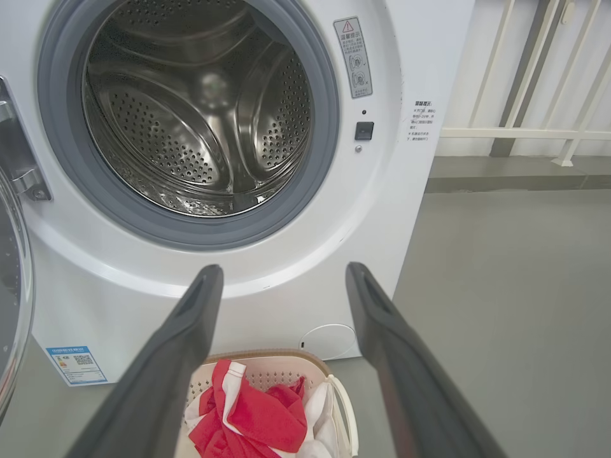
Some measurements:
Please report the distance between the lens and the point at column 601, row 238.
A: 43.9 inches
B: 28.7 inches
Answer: A
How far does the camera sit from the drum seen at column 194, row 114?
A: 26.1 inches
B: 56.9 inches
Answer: A
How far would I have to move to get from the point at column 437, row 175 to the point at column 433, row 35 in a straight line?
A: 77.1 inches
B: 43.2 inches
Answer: B
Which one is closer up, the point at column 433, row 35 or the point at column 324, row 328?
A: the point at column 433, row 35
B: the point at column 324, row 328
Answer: A
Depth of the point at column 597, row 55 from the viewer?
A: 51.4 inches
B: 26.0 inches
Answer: A
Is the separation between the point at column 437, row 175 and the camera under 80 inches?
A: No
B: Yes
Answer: B
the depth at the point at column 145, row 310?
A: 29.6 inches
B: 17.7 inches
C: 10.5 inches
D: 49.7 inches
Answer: B
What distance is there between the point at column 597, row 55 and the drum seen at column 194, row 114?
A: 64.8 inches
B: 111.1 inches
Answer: A
